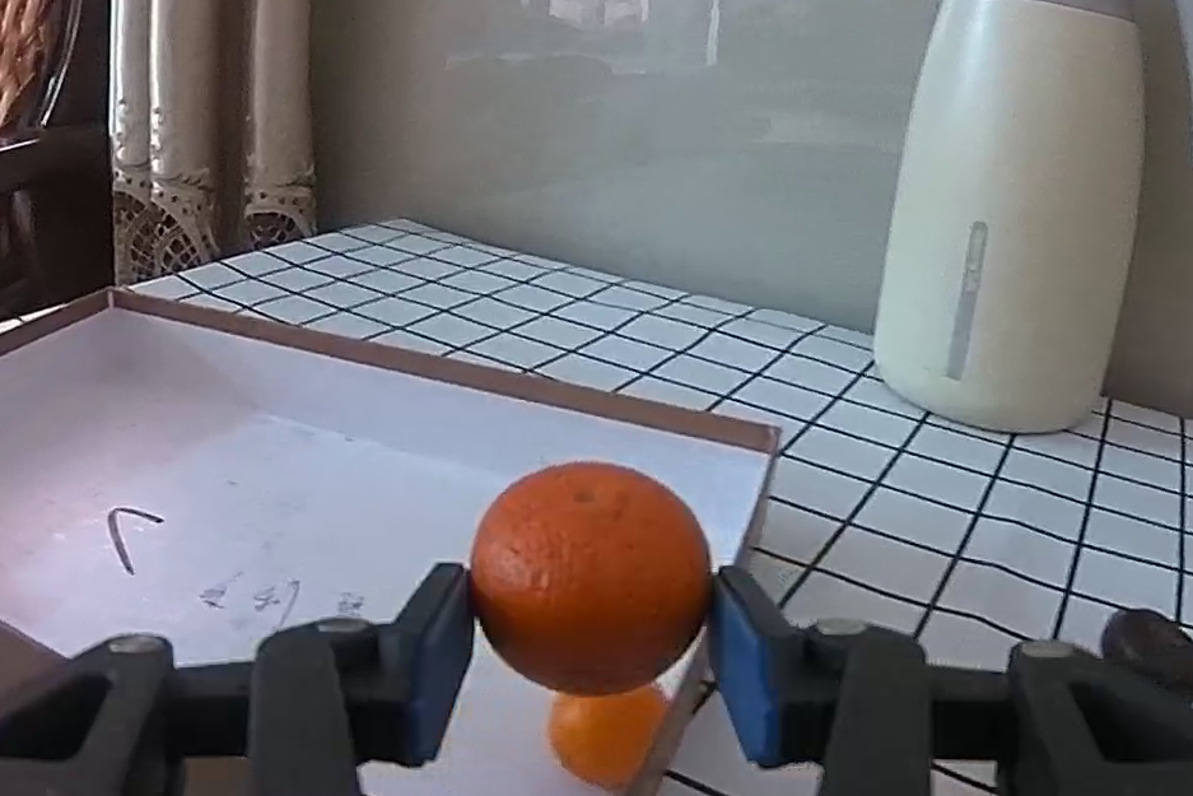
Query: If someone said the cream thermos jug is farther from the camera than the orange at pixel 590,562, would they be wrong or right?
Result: right
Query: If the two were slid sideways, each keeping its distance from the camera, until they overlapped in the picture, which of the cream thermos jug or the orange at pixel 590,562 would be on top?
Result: the orange
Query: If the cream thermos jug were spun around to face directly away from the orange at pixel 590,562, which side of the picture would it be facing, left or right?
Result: right
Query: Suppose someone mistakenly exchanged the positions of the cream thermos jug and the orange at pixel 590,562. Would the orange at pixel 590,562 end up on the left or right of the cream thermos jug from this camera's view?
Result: right
